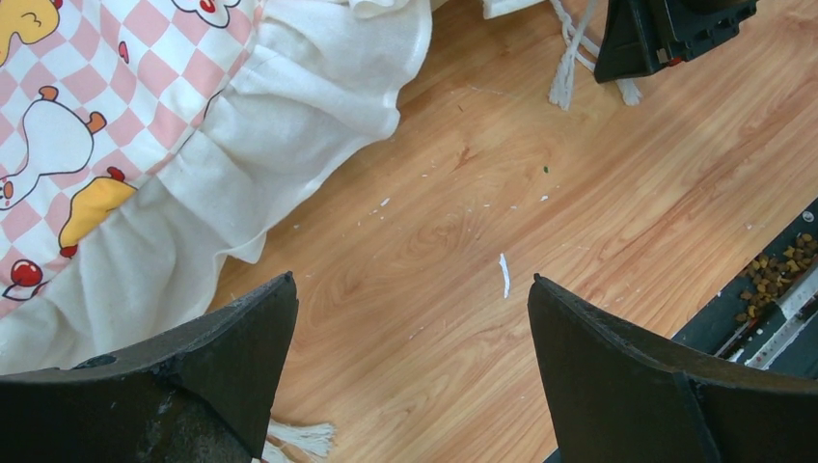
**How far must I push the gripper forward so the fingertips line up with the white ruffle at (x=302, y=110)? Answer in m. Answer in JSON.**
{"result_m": 0.112}

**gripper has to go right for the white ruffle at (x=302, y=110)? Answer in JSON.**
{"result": false}

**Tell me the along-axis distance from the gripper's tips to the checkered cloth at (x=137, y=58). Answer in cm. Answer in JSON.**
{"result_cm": 10.2}

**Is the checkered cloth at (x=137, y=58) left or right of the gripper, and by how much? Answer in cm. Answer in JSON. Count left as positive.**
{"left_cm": 12.8}

